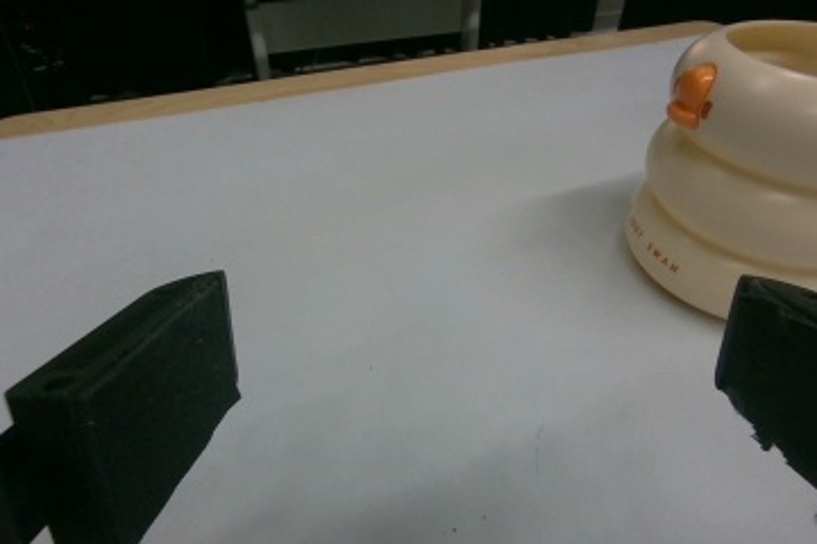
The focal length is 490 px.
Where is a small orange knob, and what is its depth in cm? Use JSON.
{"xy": [688, 94], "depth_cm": 17.7}
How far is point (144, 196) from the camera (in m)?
0.277
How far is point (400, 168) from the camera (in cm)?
30.4
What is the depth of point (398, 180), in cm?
29.4
